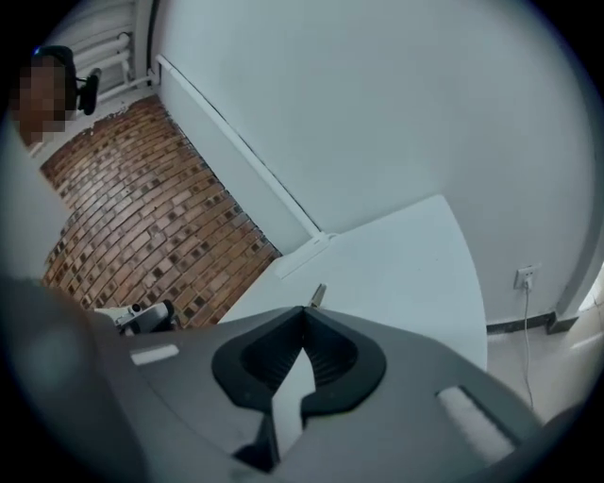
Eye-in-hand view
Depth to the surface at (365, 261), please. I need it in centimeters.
26.5 centimeters
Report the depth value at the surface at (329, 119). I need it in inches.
10.6 inches
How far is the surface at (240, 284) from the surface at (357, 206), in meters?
0.668 meters
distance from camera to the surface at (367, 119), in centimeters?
22.9 centimeters
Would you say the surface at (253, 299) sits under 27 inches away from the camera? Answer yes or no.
yes
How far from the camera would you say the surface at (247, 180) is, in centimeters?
57.5 centimeters
